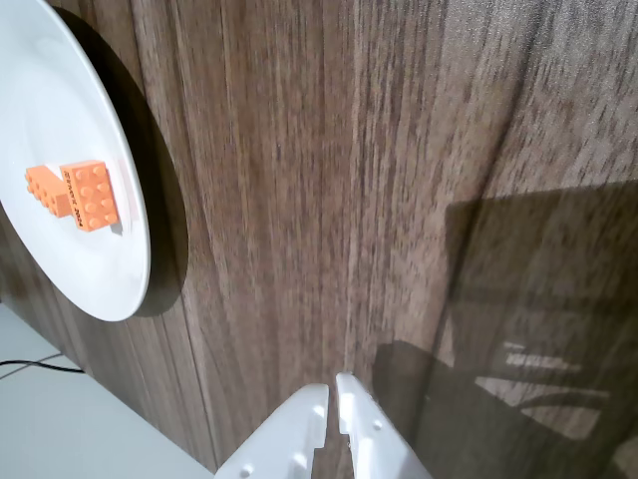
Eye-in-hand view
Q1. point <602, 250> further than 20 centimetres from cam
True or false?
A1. False

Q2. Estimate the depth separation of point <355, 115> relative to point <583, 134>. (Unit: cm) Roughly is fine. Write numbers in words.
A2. Three centimetres

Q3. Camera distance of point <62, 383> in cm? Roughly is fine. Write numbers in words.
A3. Forty-one centimetres

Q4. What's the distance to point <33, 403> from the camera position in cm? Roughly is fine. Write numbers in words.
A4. Forty centimetres

